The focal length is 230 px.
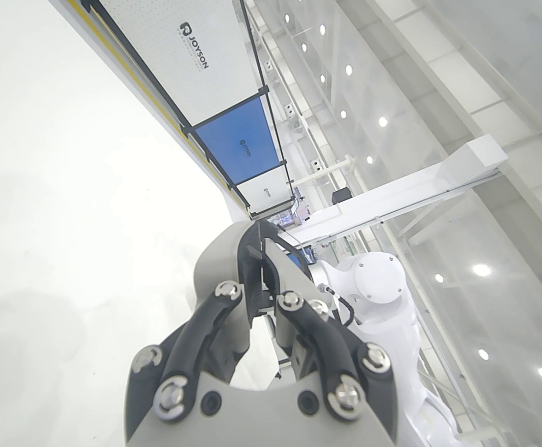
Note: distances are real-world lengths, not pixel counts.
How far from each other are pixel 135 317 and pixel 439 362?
18.946ft

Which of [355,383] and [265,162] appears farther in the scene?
[265,162]

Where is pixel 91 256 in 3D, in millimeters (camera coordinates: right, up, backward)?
(-165, -31, -198)

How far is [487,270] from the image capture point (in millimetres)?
3229

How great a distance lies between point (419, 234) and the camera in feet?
13.781

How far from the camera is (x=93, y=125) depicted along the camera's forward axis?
267mm

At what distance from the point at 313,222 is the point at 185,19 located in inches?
108.44

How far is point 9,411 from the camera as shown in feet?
0.367

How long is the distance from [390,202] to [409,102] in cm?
157.0

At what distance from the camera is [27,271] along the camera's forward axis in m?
0.145

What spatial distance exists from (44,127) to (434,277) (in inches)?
199.25

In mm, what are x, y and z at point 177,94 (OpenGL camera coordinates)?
(-730, 991, -1742)

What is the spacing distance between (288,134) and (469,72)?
2.797m

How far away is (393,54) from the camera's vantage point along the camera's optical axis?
3539 mm

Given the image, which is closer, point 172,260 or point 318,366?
point 318,366

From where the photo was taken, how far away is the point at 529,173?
8.373ft

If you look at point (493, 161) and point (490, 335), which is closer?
point (493, 161)

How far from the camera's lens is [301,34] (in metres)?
5.002

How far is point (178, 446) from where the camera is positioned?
0.164ft

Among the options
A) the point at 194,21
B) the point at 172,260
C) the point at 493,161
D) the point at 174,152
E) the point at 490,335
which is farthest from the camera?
the point at 490,335

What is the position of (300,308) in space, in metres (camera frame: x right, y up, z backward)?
(0.011, -0.032, -0.085)

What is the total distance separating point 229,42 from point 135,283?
1.842 metres

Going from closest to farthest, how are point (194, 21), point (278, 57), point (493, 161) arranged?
point (194, 21) < point (493, 161) < point (278, 57)
